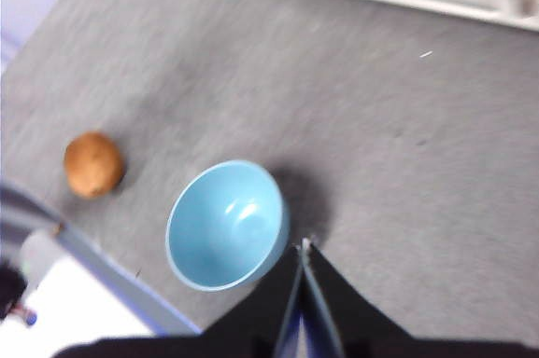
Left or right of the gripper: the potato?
left
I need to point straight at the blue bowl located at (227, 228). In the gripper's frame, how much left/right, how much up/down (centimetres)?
left 8.1 centimetres, then down 13.8 centimetres
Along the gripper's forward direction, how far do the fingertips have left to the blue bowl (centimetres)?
approximately 26.9 centimetres
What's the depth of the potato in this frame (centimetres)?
approximately 48.9 centimetres
